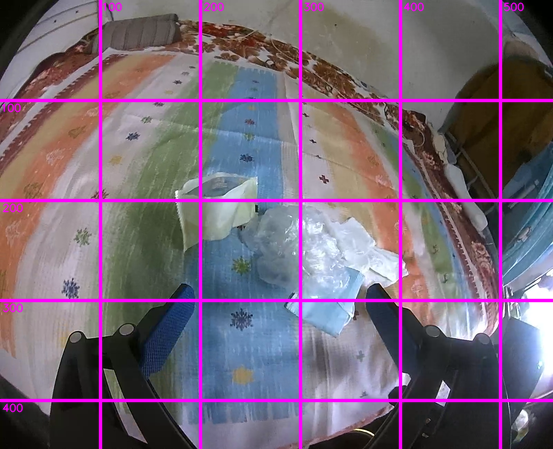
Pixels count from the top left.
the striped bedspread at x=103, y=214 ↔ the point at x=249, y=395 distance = 25 cm.
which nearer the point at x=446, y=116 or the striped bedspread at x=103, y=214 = The striped bedspread at x=103, y=214.
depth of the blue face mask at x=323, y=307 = 22 cm.
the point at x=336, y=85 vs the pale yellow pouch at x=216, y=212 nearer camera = The pale yellow pouch at x=216, y=212.
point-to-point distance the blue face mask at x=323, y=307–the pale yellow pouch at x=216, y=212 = 15 cm.
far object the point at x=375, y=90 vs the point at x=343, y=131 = The point at x=375, y=90.
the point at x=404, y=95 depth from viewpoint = 87 cm.
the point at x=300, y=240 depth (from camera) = 20 cm.
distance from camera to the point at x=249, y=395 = 16 cm.
